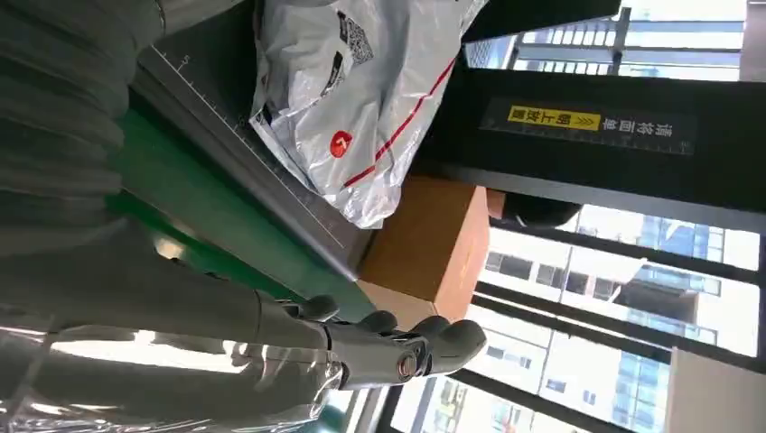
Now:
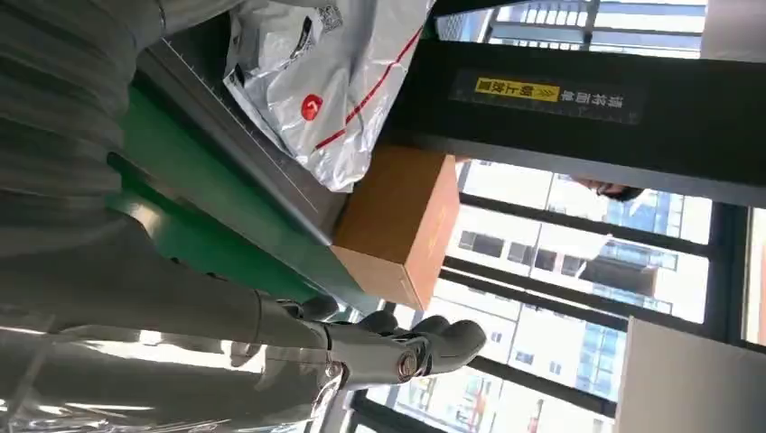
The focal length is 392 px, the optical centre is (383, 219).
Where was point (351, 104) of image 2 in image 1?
[381, 139]
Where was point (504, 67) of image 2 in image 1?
[539, 94]
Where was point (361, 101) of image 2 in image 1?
[392, 136]
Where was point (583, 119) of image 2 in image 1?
[628, 149]
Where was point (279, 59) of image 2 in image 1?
[309, 98]
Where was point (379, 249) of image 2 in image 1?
[407, 283]
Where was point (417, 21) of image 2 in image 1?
[451, 52]
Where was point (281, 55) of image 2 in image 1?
[311, 93]
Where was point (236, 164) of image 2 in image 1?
[261, 204]
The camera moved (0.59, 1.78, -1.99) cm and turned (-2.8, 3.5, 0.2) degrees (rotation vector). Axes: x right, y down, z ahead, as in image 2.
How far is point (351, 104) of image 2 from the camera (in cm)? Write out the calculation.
In image 1: (381, 139)
Lens distortion: small
Without the rotation = (381, 139) rotated by (2.8, -3.5, -0.2) degrees = (357, 119)
Shift in y = 119 − 104 = 15 px
Pixels from centre = 119 − 219 = -100 px
Depth = (focal length × move down − pixels from centre × move ahead) / shift = (392 × 1.78 − (-100) × (-1.99)) / 15 = (697.76 − 199) / 15 = 498.76 / 15 = 33.3 cm
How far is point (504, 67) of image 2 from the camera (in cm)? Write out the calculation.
In image 1: (539, 94)
Lens distortion: small
Without the rotation = (539, 94) rotated by (2.8, -3.5, -0.2) degrees = (514, 75)
Shift in x = 514 − 504 = 10 px
Pixels from centre = 514 − 383 = 131 px
Depth = (focal length × move right − pixels from centre × move ahead) / shift = (392 × 0.59 − 131 × (-1.99)) / 10 = (231.28 − (-260.69)) / 10 = 491.97 / 10 = 49.2 cm
